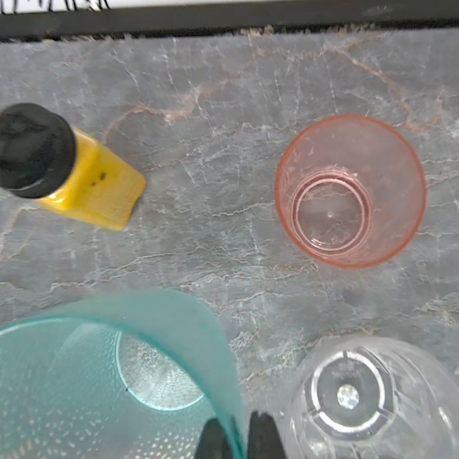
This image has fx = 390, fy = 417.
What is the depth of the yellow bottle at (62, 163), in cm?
19.3
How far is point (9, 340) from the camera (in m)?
0.101
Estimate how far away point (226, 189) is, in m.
0.281
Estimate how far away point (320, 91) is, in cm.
28.4
